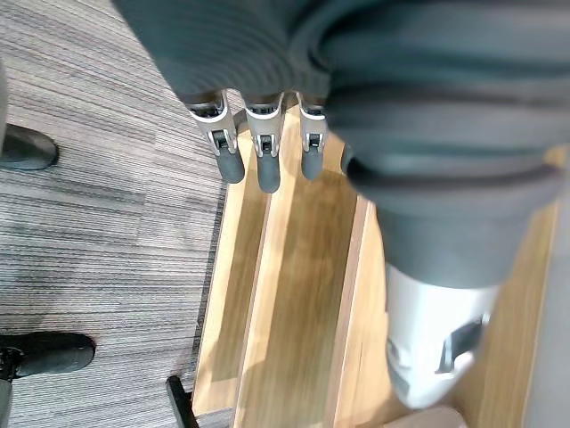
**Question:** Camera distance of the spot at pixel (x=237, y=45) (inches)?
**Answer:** 2.5

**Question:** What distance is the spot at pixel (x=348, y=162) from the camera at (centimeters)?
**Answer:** 6.7

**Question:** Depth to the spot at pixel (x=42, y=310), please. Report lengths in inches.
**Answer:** 17.3

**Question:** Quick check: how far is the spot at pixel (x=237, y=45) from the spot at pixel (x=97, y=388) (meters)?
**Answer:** 0.640

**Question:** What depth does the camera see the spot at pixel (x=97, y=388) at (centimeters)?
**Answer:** 48.3

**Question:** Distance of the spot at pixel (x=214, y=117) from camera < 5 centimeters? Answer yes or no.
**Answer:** No

